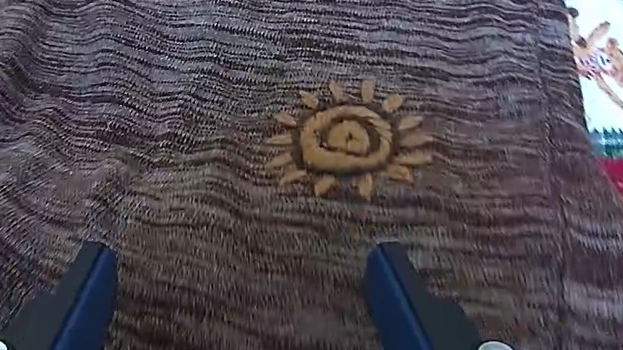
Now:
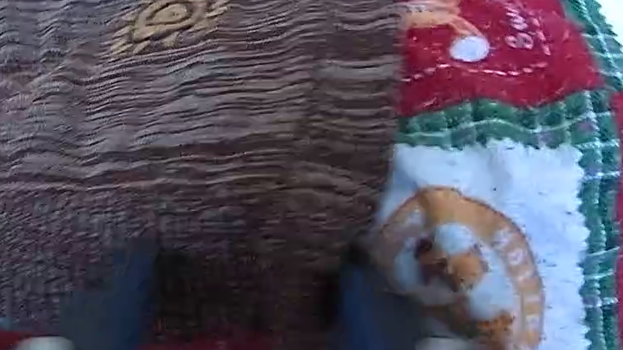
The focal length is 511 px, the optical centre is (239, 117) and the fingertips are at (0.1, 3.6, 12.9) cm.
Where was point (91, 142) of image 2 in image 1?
[270, 317]
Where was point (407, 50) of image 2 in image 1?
out of view
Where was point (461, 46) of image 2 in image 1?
out of view
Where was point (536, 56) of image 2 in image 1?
out of view
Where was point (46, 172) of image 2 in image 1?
[210, 349]
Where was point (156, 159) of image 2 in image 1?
out of view
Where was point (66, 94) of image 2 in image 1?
[227, 231]
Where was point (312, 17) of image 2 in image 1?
[543, 215]
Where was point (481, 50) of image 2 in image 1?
out of view
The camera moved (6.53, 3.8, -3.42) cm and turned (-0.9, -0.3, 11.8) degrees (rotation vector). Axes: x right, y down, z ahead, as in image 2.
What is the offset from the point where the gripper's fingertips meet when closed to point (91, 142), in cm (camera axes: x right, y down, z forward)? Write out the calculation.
Same point in image 1: (270, 317)
Lens distortion: small
Corrected for the turn = (270, 317) rotated by (0.9, 0.3, -11.8) degrees = (312, 297)
Disparity in x = 312 - 91 = 221 px
Pixels from centre = 312 - 239 = 73 px
Depth = (focal length × move right - pixels from centre × move ahead) / disparity = (511 × 6.53 - 73 × (-3.42)) / 221 = (3336.83 - (-249.66)) / 221 = 3586.49 / 221 = 16.2 cm
Right of the camera = (x - centre x) × depth / focal length = (91 - 239) × 16.2 / 511 = -4.7 cm
Down from the camera = (y - centre y) × depth / focal length = (142 - 117) × 16.2 / 511 = 0.8 cm
From the fingertips = (right, down, depth) - fingertips = (-4.7, 0.8, 16.2) - (0.1, 3.6, 12.9) = (-4.8, -2.8, 3.3) cm
If I closed now, would that point be between the fingertips? no
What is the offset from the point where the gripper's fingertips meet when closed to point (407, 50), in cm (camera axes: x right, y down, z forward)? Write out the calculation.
Same point in image 1: out of view, so can't triangulate
Estimated depth ≈ 13.3 cm
Right of the camera ≈ 4.6 cm
Down from the camera ≈ -1.8 cm
From the fingertips = (right, down, depth) - fingertips = (4.6, -1.8, 13.3) - (0.1, 3.6, 12.9) = (4.5, -5.4, 0.4) cm
If I closed now, would that point be between the fingertips? no
